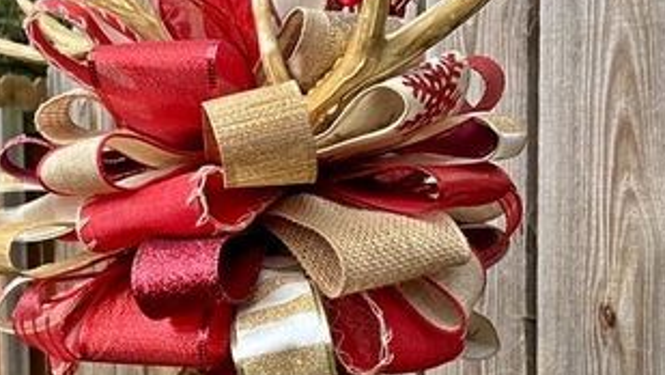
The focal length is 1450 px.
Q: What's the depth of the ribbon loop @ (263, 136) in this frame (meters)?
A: 0.809 metres
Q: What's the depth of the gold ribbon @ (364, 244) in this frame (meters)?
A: 0.837 metres
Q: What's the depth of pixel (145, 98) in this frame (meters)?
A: 0.875 metres
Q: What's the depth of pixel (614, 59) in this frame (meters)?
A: 1.129 metres
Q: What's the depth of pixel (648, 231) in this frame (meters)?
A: 1.105 metres
